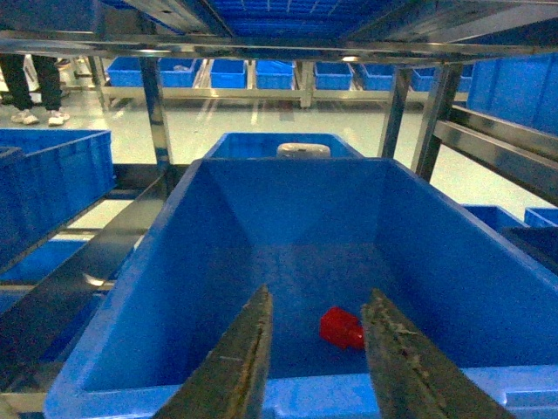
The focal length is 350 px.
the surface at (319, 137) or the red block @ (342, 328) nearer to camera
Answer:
red block @ (342, 328)
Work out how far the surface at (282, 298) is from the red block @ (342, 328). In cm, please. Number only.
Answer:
13.0
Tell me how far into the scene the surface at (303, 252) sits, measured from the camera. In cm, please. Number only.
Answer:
65.2
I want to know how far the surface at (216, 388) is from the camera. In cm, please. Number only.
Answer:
6.4
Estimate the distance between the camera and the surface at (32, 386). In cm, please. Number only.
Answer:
38.6
